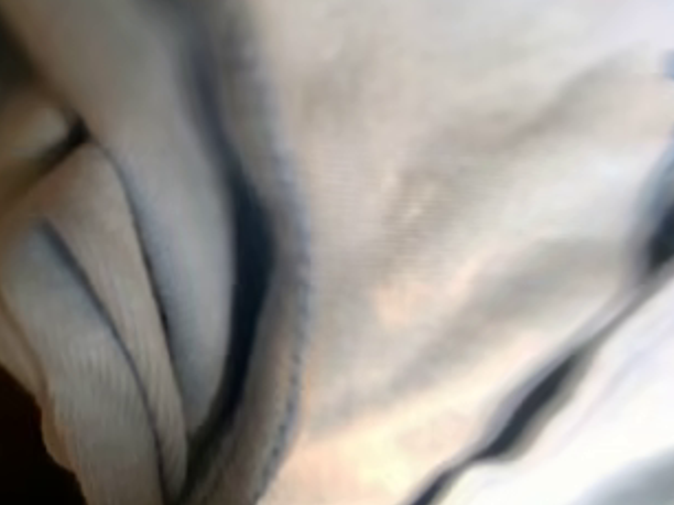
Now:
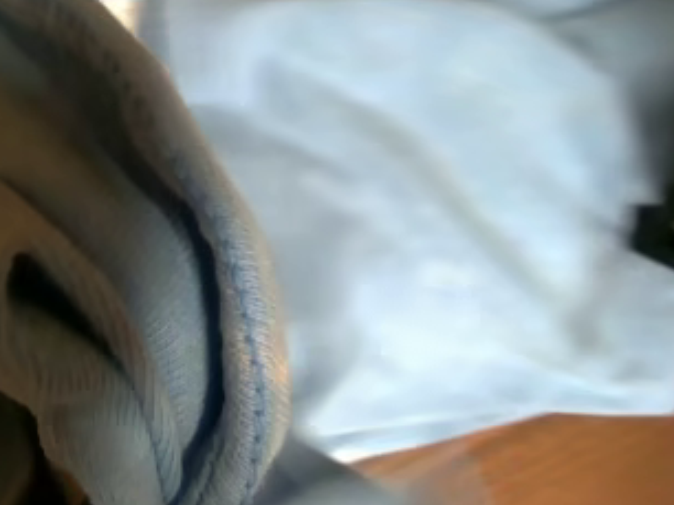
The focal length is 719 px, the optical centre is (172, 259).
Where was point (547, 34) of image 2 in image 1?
out of view
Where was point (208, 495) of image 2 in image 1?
on the gripper
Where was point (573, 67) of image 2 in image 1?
out of view
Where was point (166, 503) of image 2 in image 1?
on the gripper
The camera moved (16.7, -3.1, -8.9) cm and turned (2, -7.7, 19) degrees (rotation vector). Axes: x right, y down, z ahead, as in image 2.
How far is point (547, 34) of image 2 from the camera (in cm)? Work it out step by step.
Same point in image 1: out of view, so can't triangulate
Estimated depth ≈ 24.7 cm
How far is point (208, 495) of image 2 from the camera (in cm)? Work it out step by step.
Same point in image 1: it moves with the camera, so can't triangulate
Estimated depth ≈ 7.9 cm
